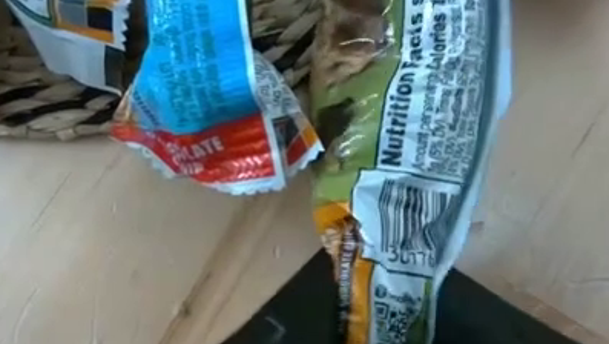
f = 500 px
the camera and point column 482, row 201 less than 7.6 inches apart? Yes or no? yes
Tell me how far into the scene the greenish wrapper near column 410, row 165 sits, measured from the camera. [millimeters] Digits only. 84
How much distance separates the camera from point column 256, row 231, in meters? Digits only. 0.115
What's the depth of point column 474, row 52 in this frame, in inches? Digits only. 3.3
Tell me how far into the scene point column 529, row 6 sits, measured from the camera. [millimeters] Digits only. 114
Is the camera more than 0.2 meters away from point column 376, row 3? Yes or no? no
